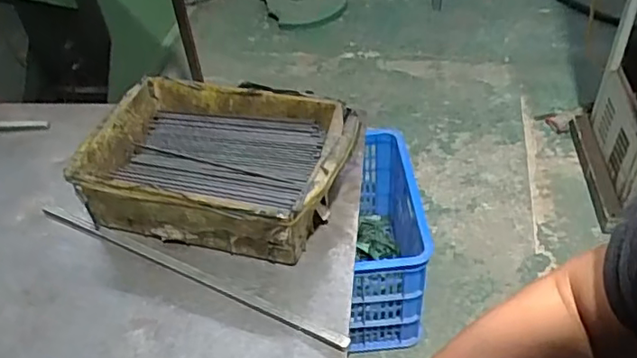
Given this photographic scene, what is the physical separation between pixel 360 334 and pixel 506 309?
87.9 cm

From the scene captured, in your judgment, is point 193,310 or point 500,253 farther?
point 500,253

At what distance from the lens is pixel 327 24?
2360mm

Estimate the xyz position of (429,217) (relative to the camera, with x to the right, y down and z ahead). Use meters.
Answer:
(0.295, 0.103, 1.512)

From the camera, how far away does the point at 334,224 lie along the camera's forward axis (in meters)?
0.575

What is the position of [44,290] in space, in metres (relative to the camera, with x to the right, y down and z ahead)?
(-0.258, 0.105, 0.537)

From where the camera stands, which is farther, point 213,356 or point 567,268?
point 213,356

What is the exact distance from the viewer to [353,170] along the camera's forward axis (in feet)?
2.105

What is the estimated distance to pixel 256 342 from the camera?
485mm

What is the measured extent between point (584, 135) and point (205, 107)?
1310mm

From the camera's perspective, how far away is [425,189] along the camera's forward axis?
1599mm

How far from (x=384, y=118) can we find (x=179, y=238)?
1.396 meters

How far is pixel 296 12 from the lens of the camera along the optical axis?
9.021ft

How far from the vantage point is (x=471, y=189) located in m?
1.585

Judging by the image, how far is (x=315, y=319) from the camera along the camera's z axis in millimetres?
497

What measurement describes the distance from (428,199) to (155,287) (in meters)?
1.135

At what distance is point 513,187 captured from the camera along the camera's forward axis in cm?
155.9

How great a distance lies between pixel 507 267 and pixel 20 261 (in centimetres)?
111.5

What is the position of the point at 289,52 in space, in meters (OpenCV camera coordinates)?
(-0.120, -0.517, 2.331)

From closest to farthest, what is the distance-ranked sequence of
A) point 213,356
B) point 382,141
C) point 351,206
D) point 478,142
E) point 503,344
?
1. point 503,344
2. point 213,356
3. point 351,206
4. point 382,141
5. point 478,142

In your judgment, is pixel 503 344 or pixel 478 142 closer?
pixel 503 344

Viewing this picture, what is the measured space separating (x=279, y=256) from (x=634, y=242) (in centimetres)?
31.0

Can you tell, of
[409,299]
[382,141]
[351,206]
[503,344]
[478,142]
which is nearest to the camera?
[503,344]
